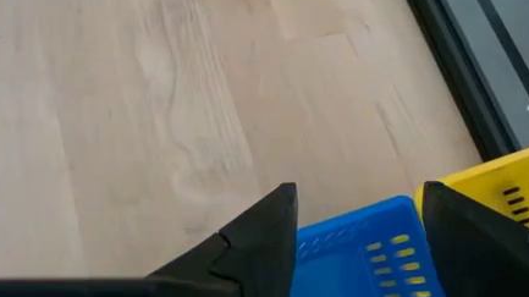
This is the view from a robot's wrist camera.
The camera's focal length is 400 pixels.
[request] Along the approach axis only, how far from the fingertips to the yellow bin at (527, 183)?
[reply] 12.8 centimeters or so.
[request] sideways move needed to align with the yellow bin at (527, 183)?
[reply] Just about 12.1 centimeters to the right.
